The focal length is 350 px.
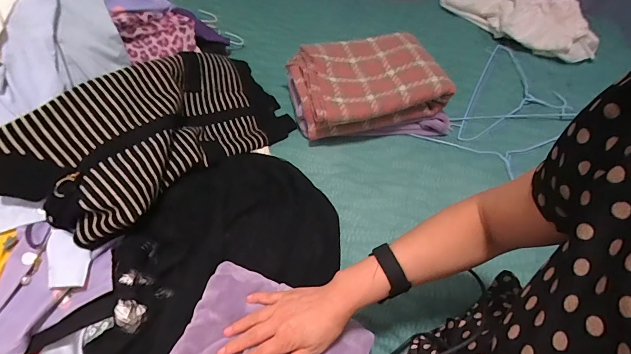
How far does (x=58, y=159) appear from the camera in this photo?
58.7 centimetres

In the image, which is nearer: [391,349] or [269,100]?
[391,349]

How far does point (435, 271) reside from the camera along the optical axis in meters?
0.431

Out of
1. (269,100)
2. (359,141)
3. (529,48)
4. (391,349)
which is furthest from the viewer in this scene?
(529,48)

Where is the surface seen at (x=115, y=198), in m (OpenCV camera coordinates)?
(-0.312, 0.034, 0.549)

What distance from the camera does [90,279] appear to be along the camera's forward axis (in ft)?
1.834

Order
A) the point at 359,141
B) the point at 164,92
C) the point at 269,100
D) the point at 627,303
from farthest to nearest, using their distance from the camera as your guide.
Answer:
the point at 269,100
the point at 359,141
the point at 164,92
the point at 627,303

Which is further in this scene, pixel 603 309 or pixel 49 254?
pixel 49 254

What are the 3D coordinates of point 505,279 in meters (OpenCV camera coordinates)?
(0.261, 0.141, 0.483)

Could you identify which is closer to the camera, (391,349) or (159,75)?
(391,349)

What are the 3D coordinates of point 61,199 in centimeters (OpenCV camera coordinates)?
(-40.7, 3.6, 56.4)

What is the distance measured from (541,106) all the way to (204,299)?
876 millimetres

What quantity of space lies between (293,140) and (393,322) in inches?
17.33

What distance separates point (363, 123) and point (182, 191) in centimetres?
39.2

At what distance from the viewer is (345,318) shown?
42.5 centimetres

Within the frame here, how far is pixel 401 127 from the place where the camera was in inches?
31.09

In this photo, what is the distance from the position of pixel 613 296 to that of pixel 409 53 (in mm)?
708

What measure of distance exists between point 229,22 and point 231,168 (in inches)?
27.06

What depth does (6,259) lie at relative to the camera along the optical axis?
0.548 meters

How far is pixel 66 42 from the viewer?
634 mm

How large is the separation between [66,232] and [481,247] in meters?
0.615

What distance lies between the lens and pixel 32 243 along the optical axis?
56.6 centimetres

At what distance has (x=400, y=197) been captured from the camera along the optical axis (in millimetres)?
696
